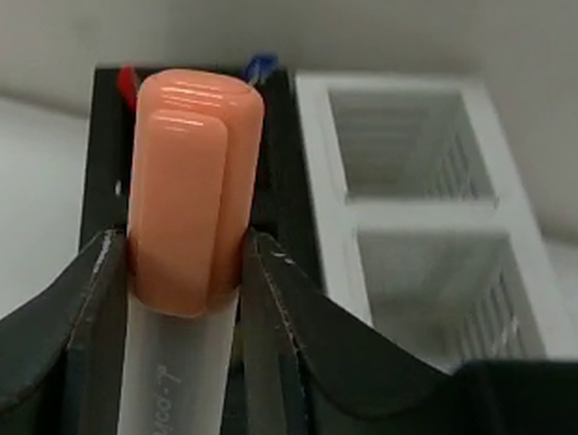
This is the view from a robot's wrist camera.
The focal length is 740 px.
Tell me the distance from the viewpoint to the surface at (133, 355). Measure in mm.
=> 143
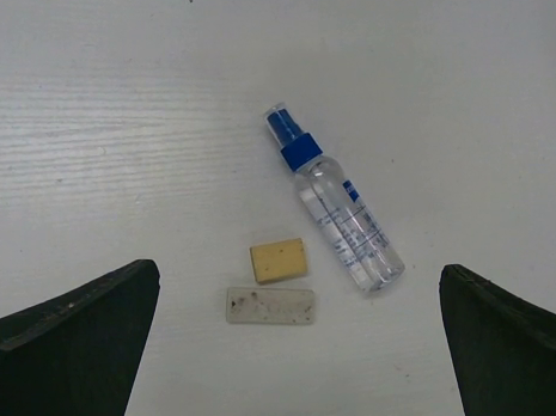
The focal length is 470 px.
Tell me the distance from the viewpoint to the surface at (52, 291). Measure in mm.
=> 276
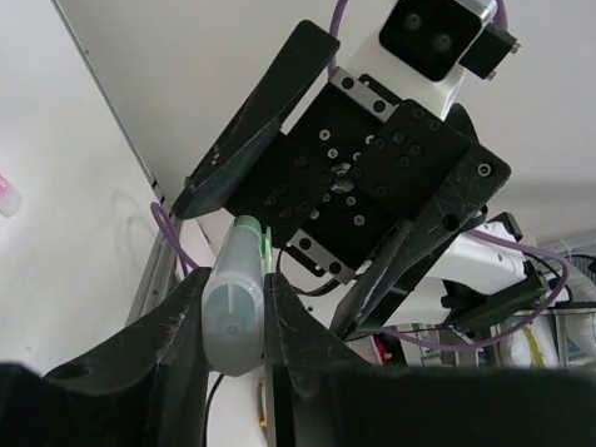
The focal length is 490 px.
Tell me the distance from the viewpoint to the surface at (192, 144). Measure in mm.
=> 794
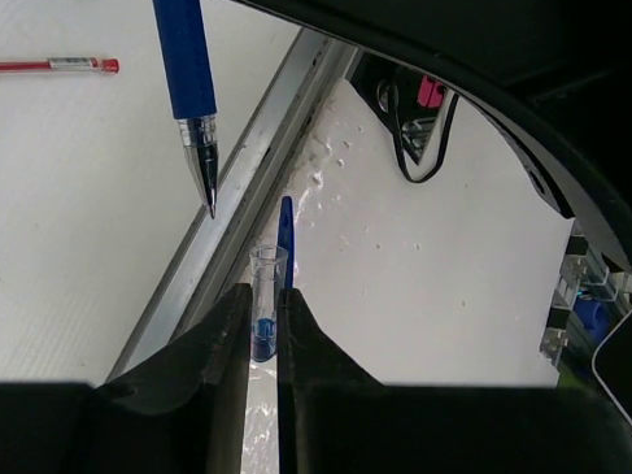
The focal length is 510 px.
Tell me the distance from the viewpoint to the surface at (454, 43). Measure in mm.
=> 95
